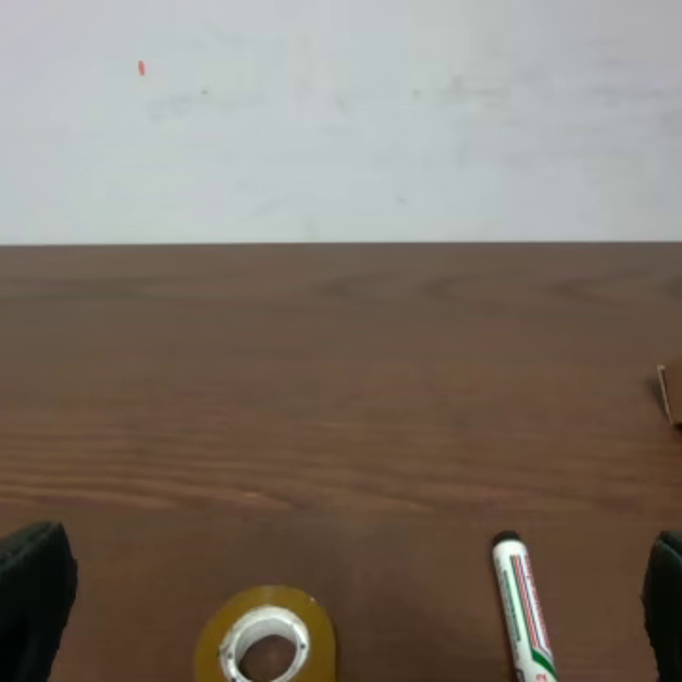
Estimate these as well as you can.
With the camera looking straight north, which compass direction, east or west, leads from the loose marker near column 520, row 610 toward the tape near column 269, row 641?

west

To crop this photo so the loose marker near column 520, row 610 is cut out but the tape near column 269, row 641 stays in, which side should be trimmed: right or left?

right

